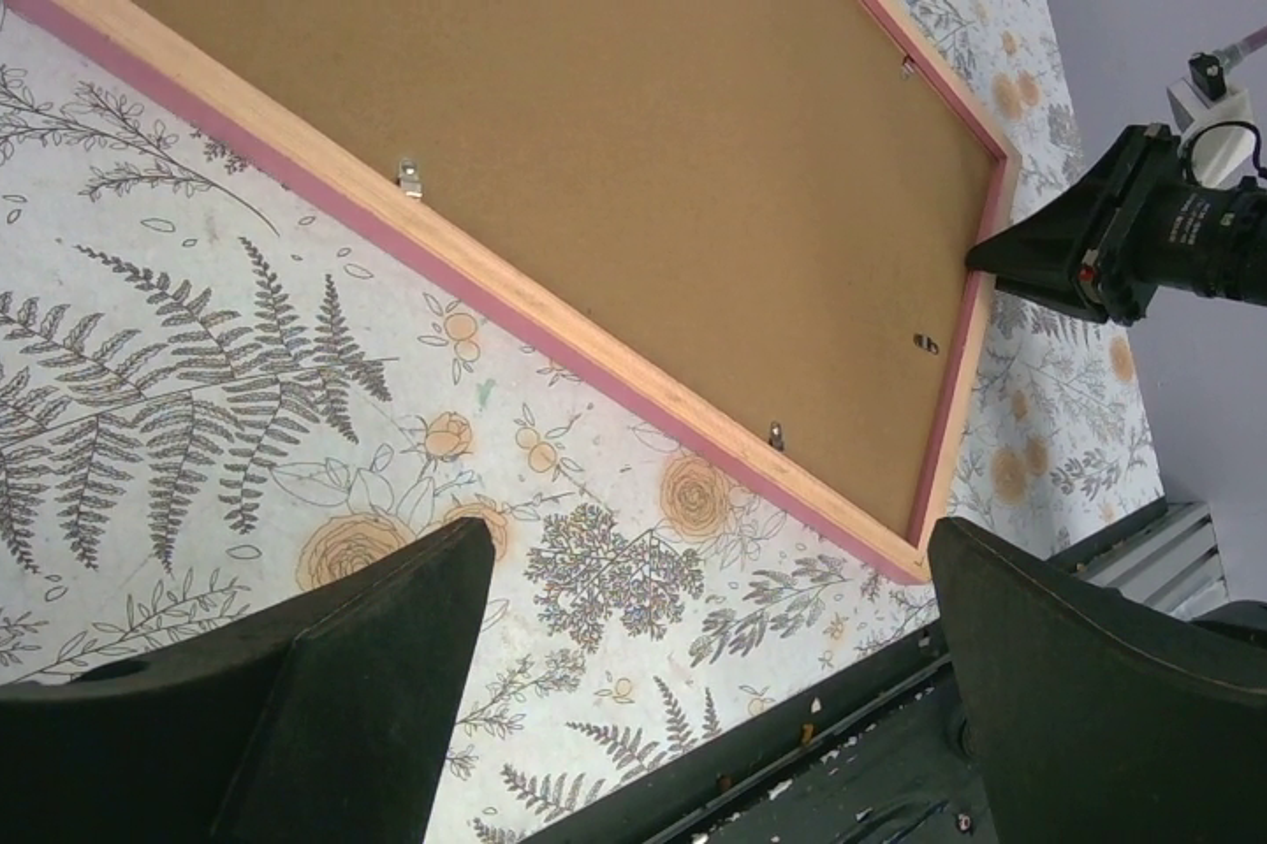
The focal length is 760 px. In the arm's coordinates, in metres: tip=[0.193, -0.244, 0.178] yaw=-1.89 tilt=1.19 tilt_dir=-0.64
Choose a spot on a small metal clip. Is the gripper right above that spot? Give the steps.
Small metal clip: pixel (407, 180)
Spot straight below the gripper: (436, 554)
Gap right in the picture ≈ -0.027 m
Gap up in the picture ≈ 0.135 m
Picture right, in the arm's axes = (cos(yaw), sin(yaw)) = (cos(-1.89), sin(-1.89)) = (-0.314, -0.949)
Picture up, in the arm's axes = (-sin(yaw), cos(yaw)) = (0.949, -0.314)
Move = gap right · picture right + gap up · picture up = -0.027 · (-0.314, -0.949) + 0.135 · (0.949, -0.314) = (0.137, -0.017) m
Target = tip + move = (0.193, -0.244) + (0.137, -0.017) = (0.330, -0.261) m
Distance to move = √(0.137² + (-0.017)²) = 0.138 m
Lined up (within 0.02 m)? 0.138 ≥ 0.02, so no
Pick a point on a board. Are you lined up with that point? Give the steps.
Board: pixel (718, 171)
Spot straight below the gripper: (436, 554)
Gap right in the picture ≈ 0.118 m
Gap up in the picture ≈ 0.193 m
Picture right, in the arm's axes = (cos(yaw), sin(yaw)) = (cos(-1.89), sin(-1.89)) = (-0.314, -0.949)
Picture up, in the arm's axes = (-sin(yaw), cos(yaw)) = (0.949, -0.314)
Move = gap right · picture right + gap up · picture up = 0.118 · (-0.314, -0.949) + 0.193 · (0.949, -0.314) = (0.146, -0.173) m
Target = tip + move = (0.193, -0.244) + (0.146, -0.173) = (0.339, -0.417) m
Distance to move = √(0.146² + (-0.173)²) = 0.226 m
Lined up (within 0.02 m)? 0.226 ≥ 0.02, so no
